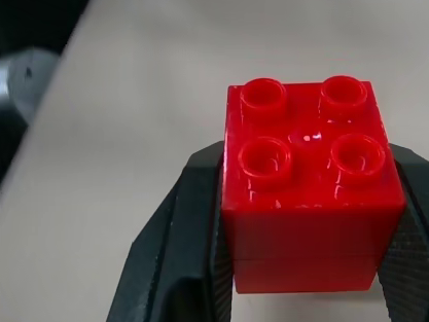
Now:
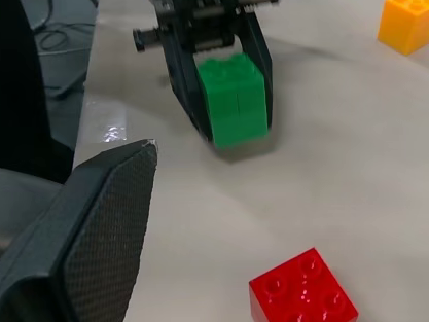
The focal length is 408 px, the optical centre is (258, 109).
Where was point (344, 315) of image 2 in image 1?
moved
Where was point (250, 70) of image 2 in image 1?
moved
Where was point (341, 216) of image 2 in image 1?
[422, 128]
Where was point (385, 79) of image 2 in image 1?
out of view
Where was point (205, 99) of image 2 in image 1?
moved
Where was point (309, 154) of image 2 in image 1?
[388, 44]
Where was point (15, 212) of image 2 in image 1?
hidden
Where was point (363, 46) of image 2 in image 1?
out of view
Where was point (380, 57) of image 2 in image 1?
out of view
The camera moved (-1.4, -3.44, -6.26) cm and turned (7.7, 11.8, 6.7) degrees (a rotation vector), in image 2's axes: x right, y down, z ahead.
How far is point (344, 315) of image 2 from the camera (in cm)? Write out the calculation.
In image 1: it moved, so can't triangulate
Estimated depth ≈ 14.7 cm
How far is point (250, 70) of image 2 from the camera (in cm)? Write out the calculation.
In image 1: it moved, so can't triangulate
Estimated depth ≈ 22.0 cm
